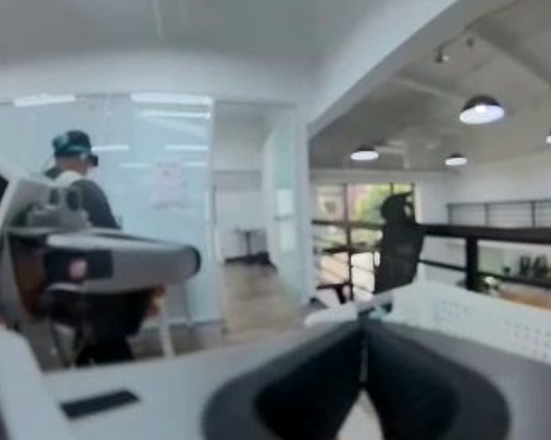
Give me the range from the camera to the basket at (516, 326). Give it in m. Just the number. 0.23
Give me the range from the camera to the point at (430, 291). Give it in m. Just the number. 0.40
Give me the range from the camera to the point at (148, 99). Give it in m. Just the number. 2.59
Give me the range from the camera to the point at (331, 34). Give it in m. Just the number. 2.29
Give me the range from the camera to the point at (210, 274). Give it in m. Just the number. 2.77
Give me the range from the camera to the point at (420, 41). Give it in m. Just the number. 1.13
